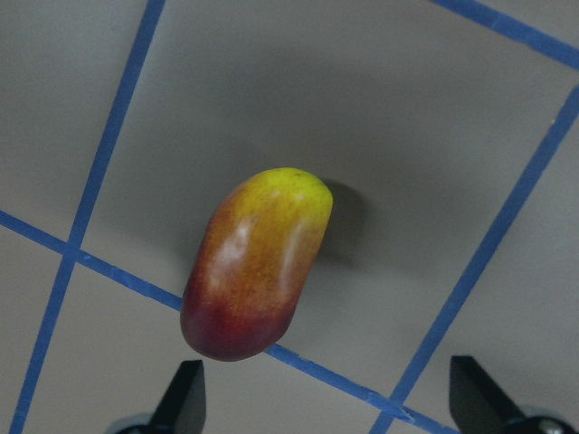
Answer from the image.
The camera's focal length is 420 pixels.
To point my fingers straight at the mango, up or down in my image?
up

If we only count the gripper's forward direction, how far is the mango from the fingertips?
about 5.4 cm

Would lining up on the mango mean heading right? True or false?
false

